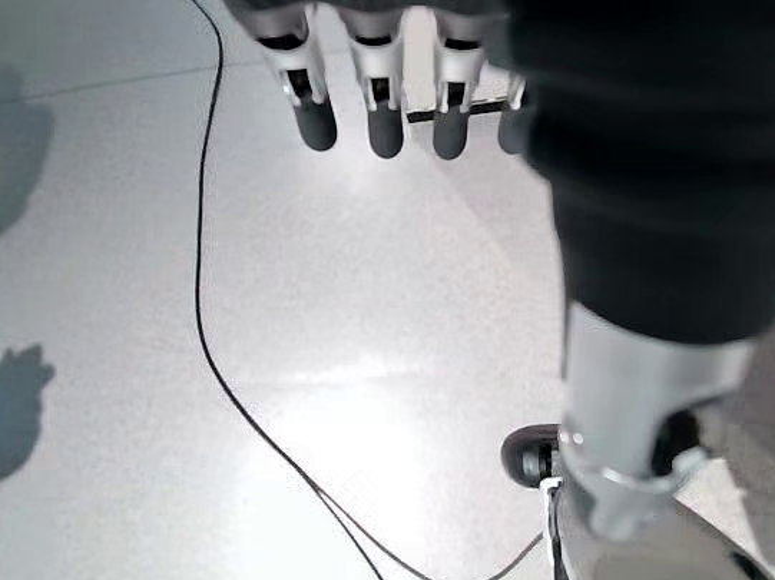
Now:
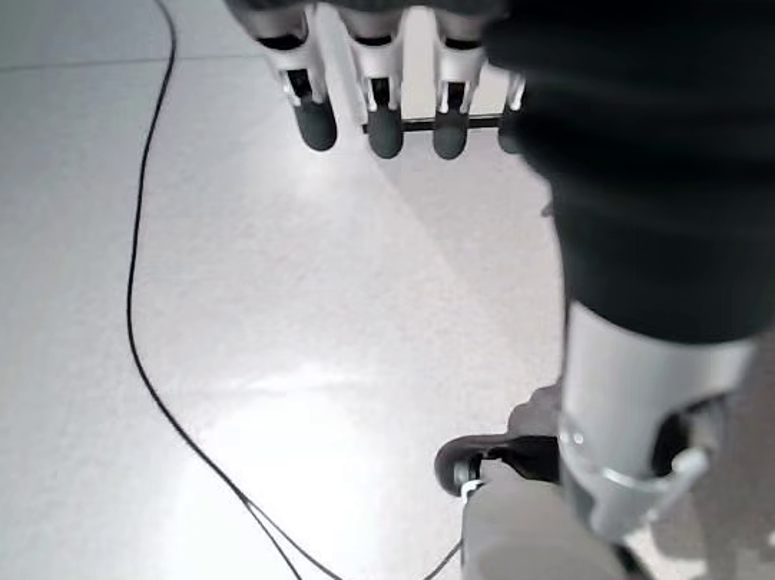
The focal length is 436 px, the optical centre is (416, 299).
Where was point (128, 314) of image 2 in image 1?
[197, 311]
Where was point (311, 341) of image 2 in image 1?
[370, 333]
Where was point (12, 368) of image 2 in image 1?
[95, 367]
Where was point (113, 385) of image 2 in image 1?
[187, 381]
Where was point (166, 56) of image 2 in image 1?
[216, 64]
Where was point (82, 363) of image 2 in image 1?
[158, 360]
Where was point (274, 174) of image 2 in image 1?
[325, 170]
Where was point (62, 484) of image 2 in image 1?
[146, 475]
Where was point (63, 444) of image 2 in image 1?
[145, 437]
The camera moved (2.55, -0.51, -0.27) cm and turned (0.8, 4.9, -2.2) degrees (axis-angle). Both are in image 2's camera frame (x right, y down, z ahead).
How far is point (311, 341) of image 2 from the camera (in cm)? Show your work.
In image 1: (370, 333)
Lens distortion: small
Corrected for the turn = (370, 333) rotated by (-0.8, -4.9, 2.2) degrees = (330, 337)
Disparity in x = 330 - 311 = 19 px
Pixels from centre = 330 - 416 = -86 px
Depth = (focal length * move right - pixels from centre * move ahead) / disparity = (436 * 2.55 - (-86) * (-0.27)) / 19 = (1111.8 - 23.22) / 19 = 1088.58 / 19 = 57.3 cm
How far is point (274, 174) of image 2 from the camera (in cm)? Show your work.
In image 1: (325, 170)
Lens distortion: small
Corrected for the turn = (325, 170) rotated by (-0.8, -4.9, 2.2) degrees = (291, 170)
Disparity in x = 291 - 274 = 17 px
Pixels from centre = 291 - 416 = -125 px
Depth = (focal length * move right - pixels from centre * move ahead) / disparity = (436 * 2.55 - (-125) * (-0.27)) / 17 = (1111.8 - 33.75) / 17 = 1078.05 / 17 = 63.4 cm
